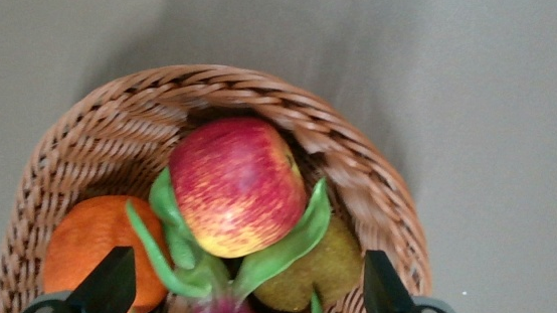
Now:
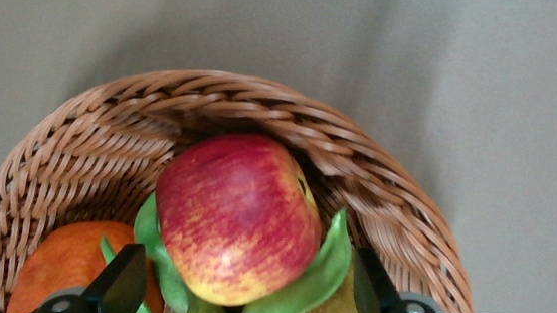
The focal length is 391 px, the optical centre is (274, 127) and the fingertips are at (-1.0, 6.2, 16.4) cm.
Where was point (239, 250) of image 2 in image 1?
[239, 208]
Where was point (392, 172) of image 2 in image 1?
[363, 147]
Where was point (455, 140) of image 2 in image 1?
[420, 123]
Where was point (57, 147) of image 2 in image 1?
[85, 130]
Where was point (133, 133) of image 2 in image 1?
[146, 118]
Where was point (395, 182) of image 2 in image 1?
[365, 155]
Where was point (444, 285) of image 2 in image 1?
[405, 239]
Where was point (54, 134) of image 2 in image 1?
[83, 119]
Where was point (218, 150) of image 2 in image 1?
[221, 130]
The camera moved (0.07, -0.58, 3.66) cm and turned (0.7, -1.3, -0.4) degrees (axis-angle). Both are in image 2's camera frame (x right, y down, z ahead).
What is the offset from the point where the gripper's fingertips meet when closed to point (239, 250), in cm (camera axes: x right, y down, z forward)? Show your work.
Match in image 1: (239, 208)
Lens distortion: small
With the camera's turn undone = (239, 208) rotated by (-0.7, 1.3, 0.4) degrees = (247, 213)
Shift in y = 213 - 250 = -37 px
Pixels from centre = 213 - 127 = 86 px
Depth = (focal length * move down - pixels from centre * move ahead) / shift = (391 * (-0.58) - 86 * 3.66) / (-37) = (-226.78 - 314.76) / (-37) = -541.54 / (-37) = 14.6 cm
Right of the camera = (x - centre x) * depth / focal length = (239 - 274) * 14.6 / 391 = -1.3 cm
Down from the camera = (y - centre y) * depth / focal length = (250 - 127) * 14.6 / 391 = 4.6 cm
Offset = (right, down, depth) - fingertips = (-1.3, 4.6, 14.6) - (-1.0, 6.2, 16.4) = (-0.3, -1.6, -1.8) cm
Would closing now pinch that exact spot? maybe
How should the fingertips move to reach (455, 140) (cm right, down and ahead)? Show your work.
Match in image 1: (420, 123)
Lens distortion: small
With the camera's turn undone = (420, 123) rotated by (-0.7, 1.3, 0.4) degrees = (430, 129)
Shift in x = 430 - 455 = -25 px
Pixels from centre = 430 - 274 = 156 px
Depth = (focal length * move right - pixels from centre * move ahead) / shift = (391 * 0.07 - 156 * 3.66) / (-25) = (27.37 - 570.96) / (-25) = -543.59 / (-25) = 21.7 cm
Right of the camera = (x - centre x) * depth / focal length = (455 - 274) * 21.7 / 391 = 10.0 cm
Down from the camera = (y - centre y) * depth / focal length = (140 - 127) * 21.7 / 391 = 0.7 cm
Offset = (right, down, depth) - fingertips = (10.0, 0.7, 21.7) - (-1.0, 6.2, 16.4) = (11.0, -5.5, 5.3) cm
Would closing now pinch that exact spot? no
